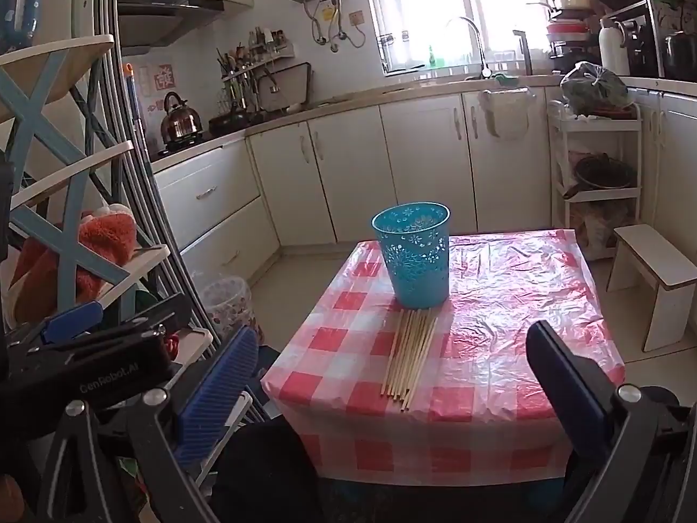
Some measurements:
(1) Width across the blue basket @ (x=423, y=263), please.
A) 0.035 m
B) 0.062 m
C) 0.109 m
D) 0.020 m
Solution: C
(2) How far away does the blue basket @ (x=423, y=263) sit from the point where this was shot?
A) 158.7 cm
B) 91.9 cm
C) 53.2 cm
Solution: C
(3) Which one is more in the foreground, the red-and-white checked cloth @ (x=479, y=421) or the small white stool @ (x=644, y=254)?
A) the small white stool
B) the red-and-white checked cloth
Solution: B
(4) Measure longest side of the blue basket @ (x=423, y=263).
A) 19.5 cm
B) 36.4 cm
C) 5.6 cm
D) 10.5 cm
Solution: A
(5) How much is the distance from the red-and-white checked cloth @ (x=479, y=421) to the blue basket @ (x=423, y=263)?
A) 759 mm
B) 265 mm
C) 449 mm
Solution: B
